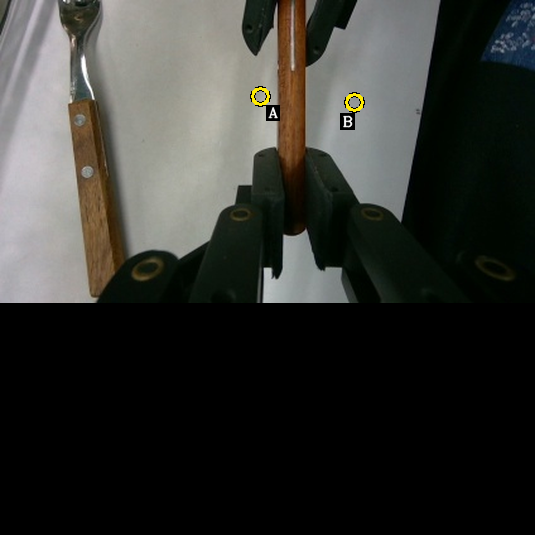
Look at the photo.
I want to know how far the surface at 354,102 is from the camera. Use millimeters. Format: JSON {"result_mm": 150}
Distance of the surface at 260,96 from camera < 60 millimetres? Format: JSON {"result": false}
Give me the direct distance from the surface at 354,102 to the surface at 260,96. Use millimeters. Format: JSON {"result_mm": 51}
